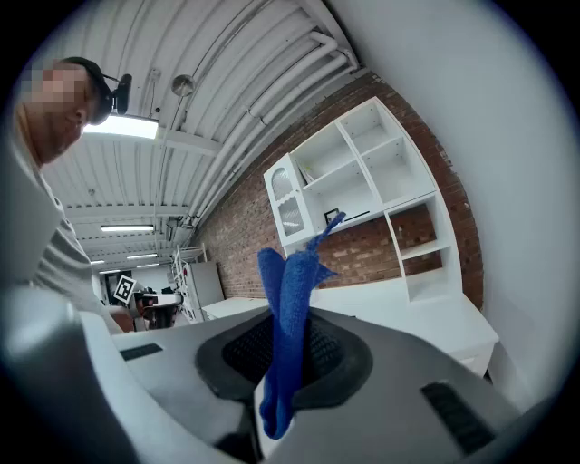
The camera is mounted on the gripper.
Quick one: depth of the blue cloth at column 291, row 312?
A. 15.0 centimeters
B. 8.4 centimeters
B.
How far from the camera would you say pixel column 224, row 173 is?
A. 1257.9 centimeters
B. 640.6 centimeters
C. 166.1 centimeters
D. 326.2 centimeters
C.
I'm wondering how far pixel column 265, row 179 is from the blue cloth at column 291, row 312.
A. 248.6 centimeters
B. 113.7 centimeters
B.
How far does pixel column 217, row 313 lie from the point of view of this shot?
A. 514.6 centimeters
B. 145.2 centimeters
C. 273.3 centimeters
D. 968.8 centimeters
B.
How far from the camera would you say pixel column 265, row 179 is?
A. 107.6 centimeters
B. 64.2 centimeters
A.
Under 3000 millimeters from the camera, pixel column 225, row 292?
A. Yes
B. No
A.
